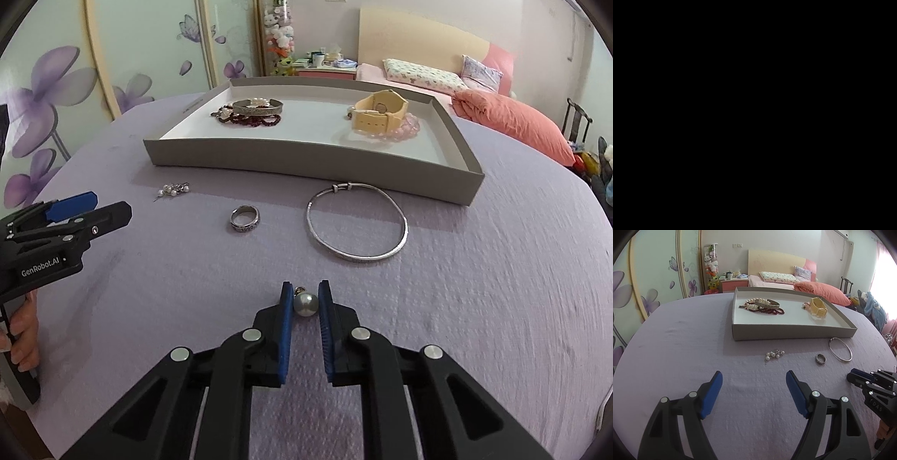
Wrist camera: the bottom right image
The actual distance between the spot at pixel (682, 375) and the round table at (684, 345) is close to 6.5 cm.
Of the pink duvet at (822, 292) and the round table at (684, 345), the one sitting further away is the pink duvet.
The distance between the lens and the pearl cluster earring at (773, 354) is 16.5 cm.
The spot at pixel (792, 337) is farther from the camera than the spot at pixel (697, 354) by 3.3 cm.
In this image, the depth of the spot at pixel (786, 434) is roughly 9.0 cm.
